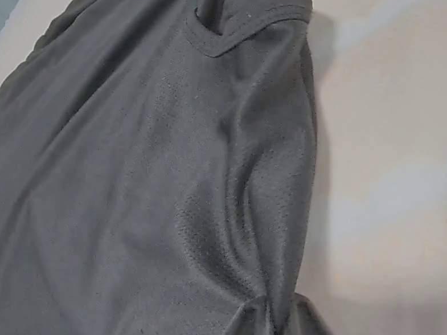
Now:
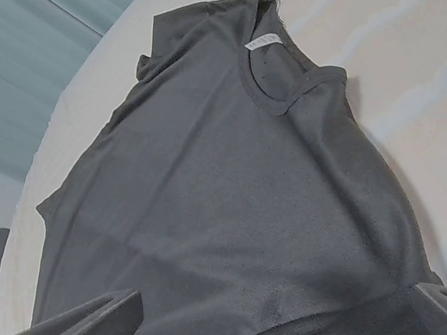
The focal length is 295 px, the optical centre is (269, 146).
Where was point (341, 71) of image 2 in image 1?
moved
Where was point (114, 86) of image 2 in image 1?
out of view
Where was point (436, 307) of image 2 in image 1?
on the gripper
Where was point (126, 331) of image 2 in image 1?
on the gripper
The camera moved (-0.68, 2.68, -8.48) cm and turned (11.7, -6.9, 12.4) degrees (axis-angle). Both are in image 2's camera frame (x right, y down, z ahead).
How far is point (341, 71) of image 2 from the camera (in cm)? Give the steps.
Same point in image 1: it moved, so can't triangulate
Depth by eye: about 18.4 cm
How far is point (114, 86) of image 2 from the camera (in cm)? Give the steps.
Same point in image 1: out of view, so can't triangulate
Depth by eye: about 61.2 cm
